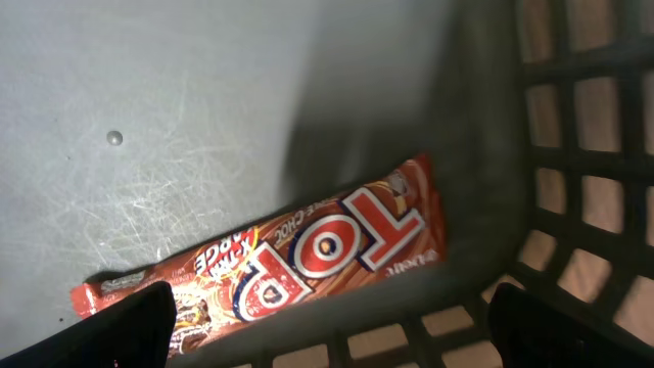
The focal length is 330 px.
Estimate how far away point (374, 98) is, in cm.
15.2
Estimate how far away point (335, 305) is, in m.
0.169
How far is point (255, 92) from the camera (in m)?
0.148
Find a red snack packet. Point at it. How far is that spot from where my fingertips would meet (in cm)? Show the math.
Where the fingertips would meet: pixel (325, 302), depth: about 9.5 cm
Red snack packet: pixel (366, 234), depth: about 15.4 cm
Forward = object depth - fingertip depth = 15.4 - 9.5 = 5.9 cm
Right of the fingertips: about 1.8 cm
Down from the fingertips: about -1.0 cm
Straight-line distance = sqrt(forward^2 + right^2 + down^2) = sqrt(5.9^2 + 1.8^2 + (-1.0)^2) = 6.2 cm
